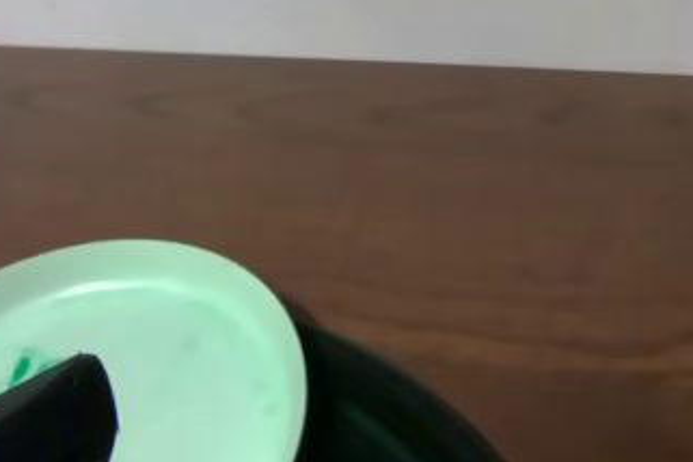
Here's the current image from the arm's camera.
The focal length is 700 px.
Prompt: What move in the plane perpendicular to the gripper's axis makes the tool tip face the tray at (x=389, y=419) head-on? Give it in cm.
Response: 2.5 centimeters left and 14.9 centimeters down

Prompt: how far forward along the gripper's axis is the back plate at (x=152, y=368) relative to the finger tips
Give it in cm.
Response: about 16.3 centimeters

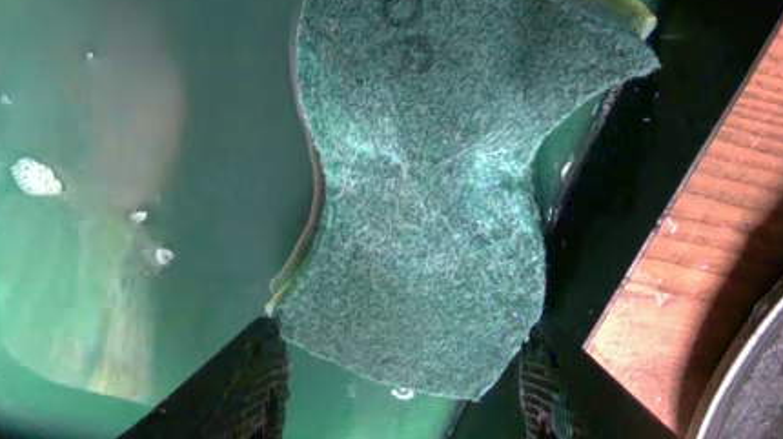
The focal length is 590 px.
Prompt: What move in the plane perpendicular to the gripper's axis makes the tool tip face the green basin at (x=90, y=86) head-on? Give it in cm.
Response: 8.2 centimeters left and 1.7 centimeters up

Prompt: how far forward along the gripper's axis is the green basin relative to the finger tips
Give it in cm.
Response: about 7.5 centimeters

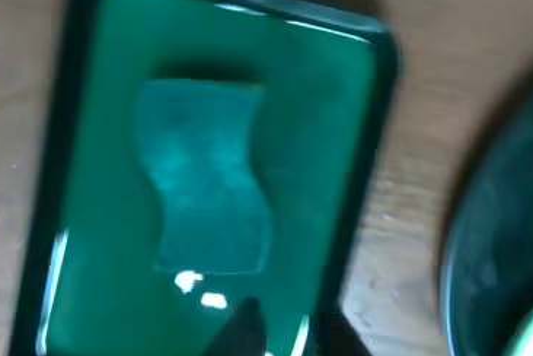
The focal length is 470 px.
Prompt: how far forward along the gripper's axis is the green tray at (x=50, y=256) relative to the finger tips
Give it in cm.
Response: about 16.8 centimeters

